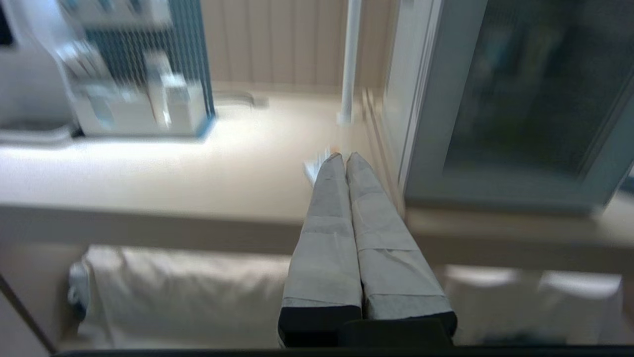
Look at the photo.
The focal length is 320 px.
From where the picture was taken, the spot at pixel <96, 122> is about 79.1 centimeters away.
distance from the spot at pixel <489, 41> to the spot at pixel <96, 122> is roughly 85.5 centimeters
The spot at pixel <608, 311> has a depth from the camera of 77.3 centimeters.
From the lens, the spot at pixel <615, 285> is about 77.1 centimeters away.
